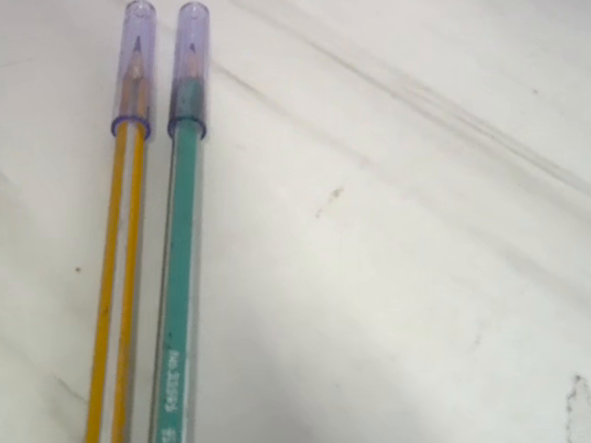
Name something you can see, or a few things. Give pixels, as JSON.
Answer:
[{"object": "clear cover", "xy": [138, 61]}]

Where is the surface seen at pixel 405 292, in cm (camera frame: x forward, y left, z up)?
(16.1, -2.4, -1.5)

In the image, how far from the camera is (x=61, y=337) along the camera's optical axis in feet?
0.402

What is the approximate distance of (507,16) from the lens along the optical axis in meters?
0.246

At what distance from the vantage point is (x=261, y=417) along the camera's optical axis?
13.0 cm

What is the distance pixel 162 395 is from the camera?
12.3cm

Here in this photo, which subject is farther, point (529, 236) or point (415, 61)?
point (415, 61)

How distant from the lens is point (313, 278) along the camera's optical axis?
0.153 m

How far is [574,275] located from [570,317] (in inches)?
0.52

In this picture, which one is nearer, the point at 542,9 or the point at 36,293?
the point at 36,293

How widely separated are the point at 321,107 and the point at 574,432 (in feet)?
0.309

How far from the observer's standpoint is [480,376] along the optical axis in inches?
6.11

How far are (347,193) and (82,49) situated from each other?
0.083 metres

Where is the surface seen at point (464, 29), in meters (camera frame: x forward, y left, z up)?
(0.233, -0.056, 0.064)

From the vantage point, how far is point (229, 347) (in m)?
0.136

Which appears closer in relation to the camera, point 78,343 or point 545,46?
point 78,343

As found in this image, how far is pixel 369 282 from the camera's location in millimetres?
159

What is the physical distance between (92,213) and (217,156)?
0.125ft
